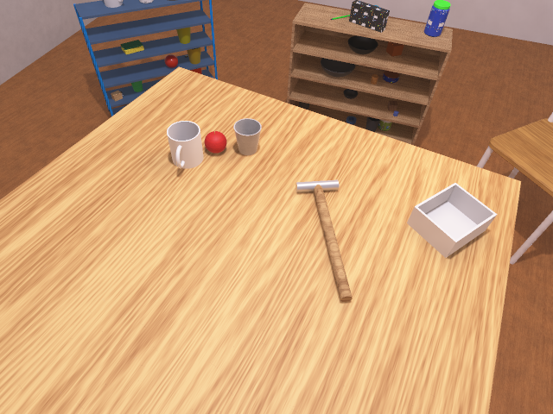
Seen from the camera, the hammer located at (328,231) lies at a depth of 92.3 centimeters.
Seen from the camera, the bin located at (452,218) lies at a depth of 99.5 centimeters.
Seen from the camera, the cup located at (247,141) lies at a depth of 106.9 centimeters.
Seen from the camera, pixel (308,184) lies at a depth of 101.9 centimeters.
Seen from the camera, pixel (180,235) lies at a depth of 92.7 centimeters.
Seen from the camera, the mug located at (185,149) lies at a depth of 102.3 centimeters.
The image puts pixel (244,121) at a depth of 110.1 centimeters.
